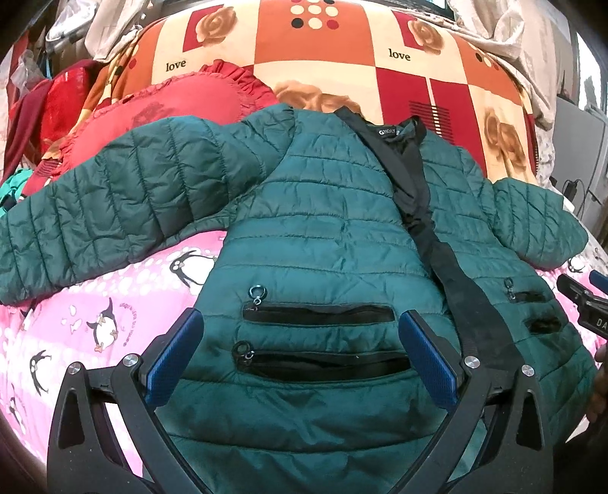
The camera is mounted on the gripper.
- Point to the dark green quilted jacket.
- [323, 236]
- Distance of the point at [174, 217] from the lens? A rough figure will do.
- Approx. 0.25 metres.
